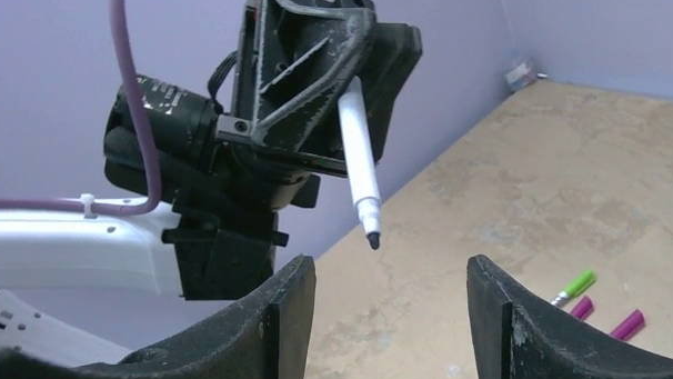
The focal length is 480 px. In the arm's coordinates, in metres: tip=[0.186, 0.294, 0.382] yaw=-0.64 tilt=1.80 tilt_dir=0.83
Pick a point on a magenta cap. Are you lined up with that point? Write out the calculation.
Magenta cap: pixel (629, 325)
Spot straight below the gripper: below the image
Gap right in the image ≈ 0.103 m
Gap up in the image ≈ 0.209 m
Image right, in the arm's axes = (cos(yaw), sin(yaw)) = (cos(-0.64), sin(-0.64)) = (0.802, -0.597)
Image up, in the arm's axes = (-sin(yaw), cos(yaw)) = (0.597, 0.802)
Move = gap right * image right + gap up * image up = 0.103 * (0.802, -0.597) + 0.209 * (0.597, 0.802) = (0.207, 0.106) m
New position = tip + move = (0.186, 0.294) + (0.207, 0.106) = (0.393, 0.400) m
Length of the move = sqrt(0.207^2 + 0.106^2) = 0.233 m
Lined up (within 0.02 m)? 0.233 >= 0.02, so no
